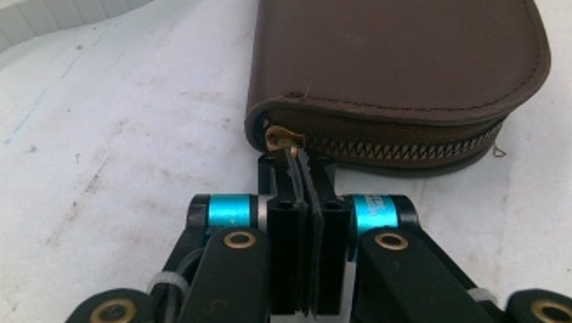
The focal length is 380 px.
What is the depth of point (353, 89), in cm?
10.0
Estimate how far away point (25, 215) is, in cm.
11.6
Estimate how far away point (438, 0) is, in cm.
11.6
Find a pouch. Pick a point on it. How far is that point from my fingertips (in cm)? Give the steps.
Where the fingertips would meet: at (292, 203), depth ≈ 11.4 cm
Pouch: at (401, 53), depth ≈ 10.5 cm
Ahead = object depth - fingertip depth = 10.5 - 11.4 = -0.9 cm
Right of the fingertips ≈ 3.0 cm
Down from the fingertips ≈ -4.2 cm
Distance = √(ahead² + right² + down²) = √((-0.9)² + 3.0² + (-4.2)²) = 5.2 cm
